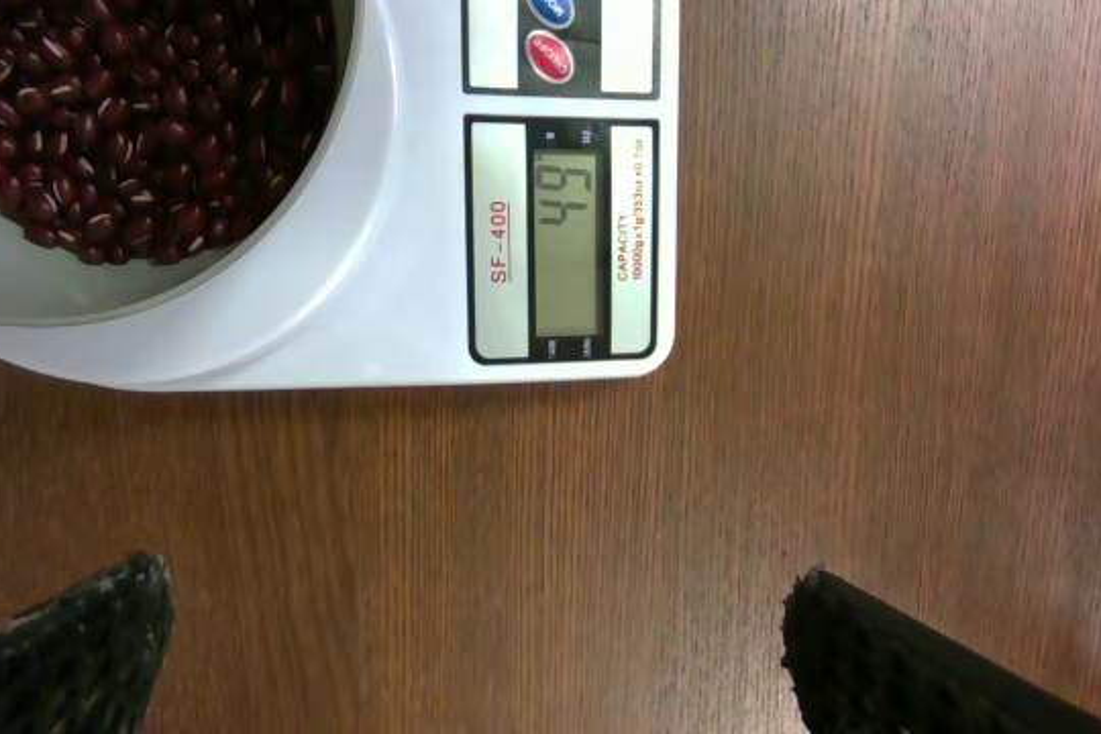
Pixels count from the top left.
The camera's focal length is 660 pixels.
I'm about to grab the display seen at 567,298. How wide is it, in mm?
~18 mm.

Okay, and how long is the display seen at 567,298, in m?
~0.052 m.

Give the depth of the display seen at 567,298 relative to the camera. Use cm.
~19.2 cm.

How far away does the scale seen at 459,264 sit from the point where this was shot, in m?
~0.185 m.

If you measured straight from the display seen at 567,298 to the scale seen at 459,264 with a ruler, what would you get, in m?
~0.033 m.

